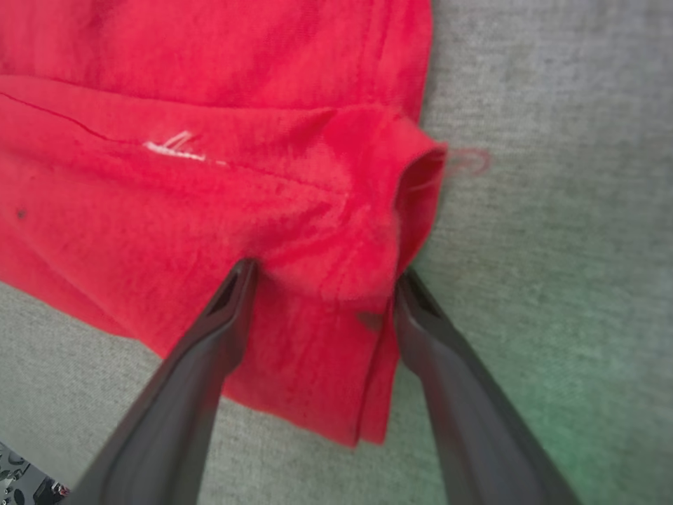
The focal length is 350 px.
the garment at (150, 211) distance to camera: 11.1 centimeters.
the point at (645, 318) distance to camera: 8.0 centimeters.
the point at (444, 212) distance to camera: 8.8 centimeters.
